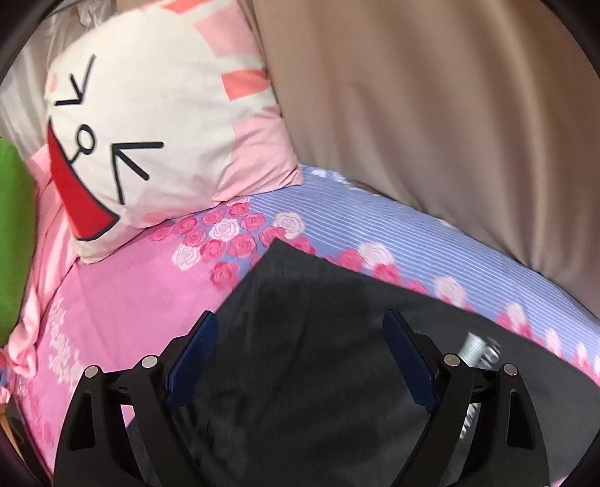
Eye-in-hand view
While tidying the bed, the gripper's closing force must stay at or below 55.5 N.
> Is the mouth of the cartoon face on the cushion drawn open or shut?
Open
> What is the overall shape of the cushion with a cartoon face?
Square
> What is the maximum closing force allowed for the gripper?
55.5 N
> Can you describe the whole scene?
A dark cloth lies on a pink and blue bedding surface printed with roses, with a white cushion showing a cartoon face at the upper left. A tan fabric hangs or rises behind it, and part of something green shows at the left edge. Two black gripper fingers with dark blue pads reach in from the bottom.
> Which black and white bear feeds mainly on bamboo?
The giant panda
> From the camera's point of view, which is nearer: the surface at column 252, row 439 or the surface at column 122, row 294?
Should be the surface at column 252, row 439.
